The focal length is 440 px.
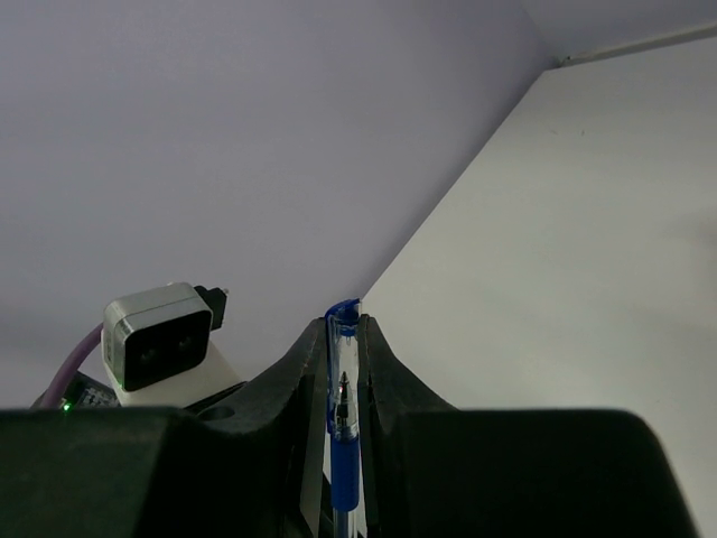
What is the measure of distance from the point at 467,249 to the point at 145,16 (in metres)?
0.49

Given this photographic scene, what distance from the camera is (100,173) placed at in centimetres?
55.1

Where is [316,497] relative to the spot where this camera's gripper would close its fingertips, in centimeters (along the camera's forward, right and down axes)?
(-4.8, -0.5, 3.2)

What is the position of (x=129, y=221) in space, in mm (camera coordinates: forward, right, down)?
(584, -307, -67)

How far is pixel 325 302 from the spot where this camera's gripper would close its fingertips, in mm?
569

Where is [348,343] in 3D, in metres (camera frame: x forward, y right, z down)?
(0.146, -0.004, 0.023)

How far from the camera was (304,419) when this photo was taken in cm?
8.3

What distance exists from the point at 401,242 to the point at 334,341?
0.59 m

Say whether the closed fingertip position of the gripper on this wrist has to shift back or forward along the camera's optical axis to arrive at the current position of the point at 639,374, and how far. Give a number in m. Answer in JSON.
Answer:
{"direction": "forward", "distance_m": 0.176}

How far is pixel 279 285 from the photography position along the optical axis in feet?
2.23

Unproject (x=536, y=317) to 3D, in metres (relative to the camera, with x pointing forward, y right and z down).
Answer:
(0.427, 0.169, 0.044)

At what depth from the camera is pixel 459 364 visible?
1.512 ft

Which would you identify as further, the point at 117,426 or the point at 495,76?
the point at 495,76

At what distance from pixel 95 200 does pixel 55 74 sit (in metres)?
0.15

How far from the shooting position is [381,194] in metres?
0.69

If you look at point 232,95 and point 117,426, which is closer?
point 117,426

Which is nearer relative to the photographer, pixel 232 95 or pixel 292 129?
pixel 232 95

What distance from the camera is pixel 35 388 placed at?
23.51 inches

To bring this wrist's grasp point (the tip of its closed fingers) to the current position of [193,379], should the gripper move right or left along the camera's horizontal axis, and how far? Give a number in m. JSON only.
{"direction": "left", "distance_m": 0.078}

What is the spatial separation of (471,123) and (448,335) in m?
0.38

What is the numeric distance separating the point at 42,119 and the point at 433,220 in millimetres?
523

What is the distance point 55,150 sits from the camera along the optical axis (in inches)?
20.61

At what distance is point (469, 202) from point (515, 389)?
0.32 m

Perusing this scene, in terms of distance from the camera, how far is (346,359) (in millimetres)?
147

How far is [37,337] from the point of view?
0.58 m

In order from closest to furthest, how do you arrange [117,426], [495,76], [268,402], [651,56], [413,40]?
1. [117,426]
2. [268,402]
3. [651,56]
4. [413,40]
5. [495,76]

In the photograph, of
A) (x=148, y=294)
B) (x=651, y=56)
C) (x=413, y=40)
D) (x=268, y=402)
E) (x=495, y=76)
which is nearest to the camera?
(x=268, y=402)
